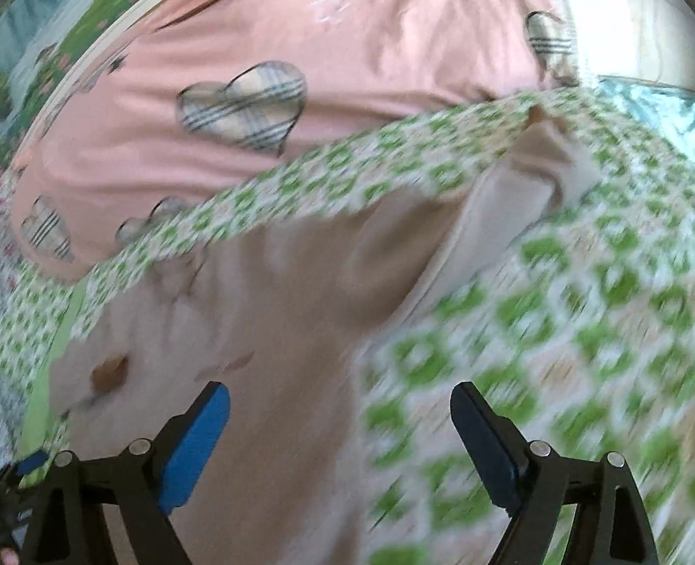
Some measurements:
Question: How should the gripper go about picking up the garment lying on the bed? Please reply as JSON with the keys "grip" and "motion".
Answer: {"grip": "pinch a fold of the fabric gently", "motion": "lift slowly so it doesn't snag or drag the sheet"}

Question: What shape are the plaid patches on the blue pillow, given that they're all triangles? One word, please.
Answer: Hearts

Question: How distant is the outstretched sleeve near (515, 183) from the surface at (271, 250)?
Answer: Around 25 centimetres.

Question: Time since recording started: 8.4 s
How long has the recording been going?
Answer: 8.4 seconds

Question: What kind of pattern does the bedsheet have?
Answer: The sheet has a repeating pattern of small green shapes on a whitish background.

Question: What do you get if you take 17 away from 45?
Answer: Taking 17 away from 45 leaves 28.

